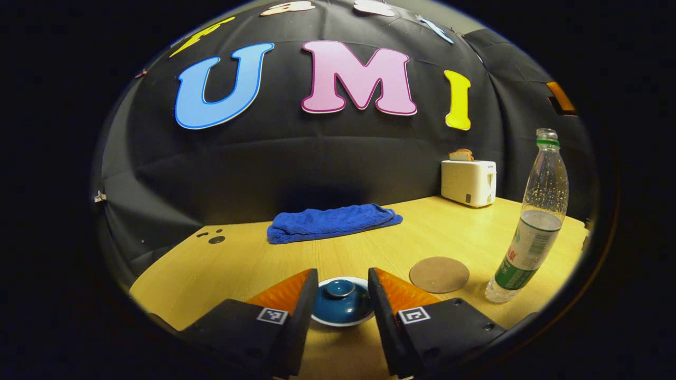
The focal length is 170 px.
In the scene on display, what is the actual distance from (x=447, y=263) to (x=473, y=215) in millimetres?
292

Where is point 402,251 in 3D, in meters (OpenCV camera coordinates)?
(0.117, 0.126, 0.298)

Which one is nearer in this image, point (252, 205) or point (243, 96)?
point (243, 96)

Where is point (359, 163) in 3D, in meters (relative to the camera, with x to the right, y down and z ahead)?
(0.053, -0.100, 0.500)

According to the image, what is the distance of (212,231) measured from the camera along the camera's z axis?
43.1 centimetres

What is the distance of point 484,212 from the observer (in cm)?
40.2

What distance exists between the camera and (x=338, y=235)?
15.69 inches

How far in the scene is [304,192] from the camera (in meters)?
0.50

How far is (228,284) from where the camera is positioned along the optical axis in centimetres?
20.1

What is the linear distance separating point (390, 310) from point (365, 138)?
1.548ft

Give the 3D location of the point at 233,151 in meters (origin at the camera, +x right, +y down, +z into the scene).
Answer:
(-0.292, -0.130, 0.383)

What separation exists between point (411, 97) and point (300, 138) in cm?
39.0

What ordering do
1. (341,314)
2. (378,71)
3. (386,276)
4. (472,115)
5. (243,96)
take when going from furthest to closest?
(472,115), (378,71), (243,96), (386,276), (341,314)

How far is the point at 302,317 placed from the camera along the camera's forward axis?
70mm

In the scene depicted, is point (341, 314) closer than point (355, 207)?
Yes

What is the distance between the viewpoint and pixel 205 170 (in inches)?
14.89

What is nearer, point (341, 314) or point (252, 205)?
point (341, 314)

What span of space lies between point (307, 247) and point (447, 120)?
26.23 inches

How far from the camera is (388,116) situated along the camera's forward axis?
1.490ft

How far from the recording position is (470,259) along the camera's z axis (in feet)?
0.71

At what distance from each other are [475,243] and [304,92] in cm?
57.5

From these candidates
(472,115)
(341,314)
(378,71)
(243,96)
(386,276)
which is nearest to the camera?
(341,314)

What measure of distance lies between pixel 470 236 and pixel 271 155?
54.5cm
